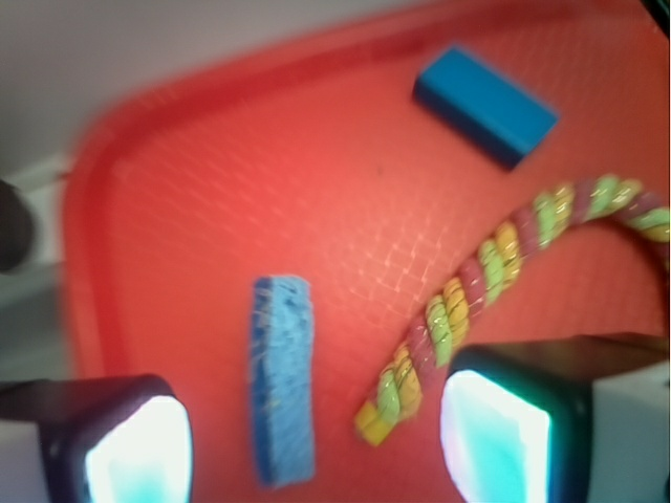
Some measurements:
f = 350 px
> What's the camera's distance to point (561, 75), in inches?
6.3 inches
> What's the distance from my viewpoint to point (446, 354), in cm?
12.1 centimetres
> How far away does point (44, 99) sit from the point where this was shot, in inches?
5.7 inches
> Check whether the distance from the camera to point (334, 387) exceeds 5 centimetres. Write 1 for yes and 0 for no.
1
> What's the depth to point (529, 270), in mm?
139 millimetres
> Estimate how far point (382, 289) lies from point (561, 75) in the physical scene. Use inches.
5.6 inches
